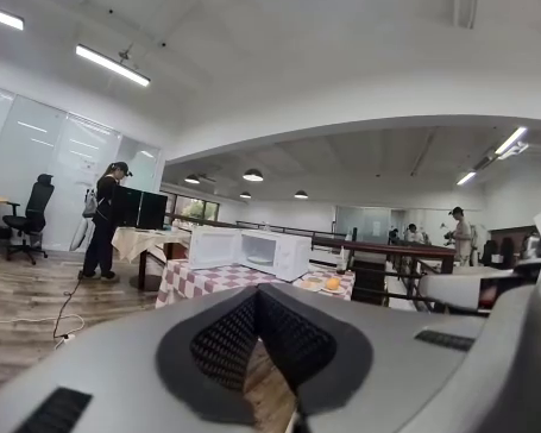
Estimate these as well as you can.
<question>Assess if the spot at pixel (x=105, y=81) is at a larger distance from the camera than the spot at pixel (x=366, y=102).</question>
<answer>yep</answer>
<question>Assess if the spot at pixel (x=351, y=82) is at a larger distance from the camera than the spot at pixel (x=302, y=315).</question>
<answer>yep</answer>
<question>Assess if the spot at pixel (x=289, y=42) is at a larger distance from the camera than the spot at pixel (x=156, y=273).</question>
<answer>nope</answer>
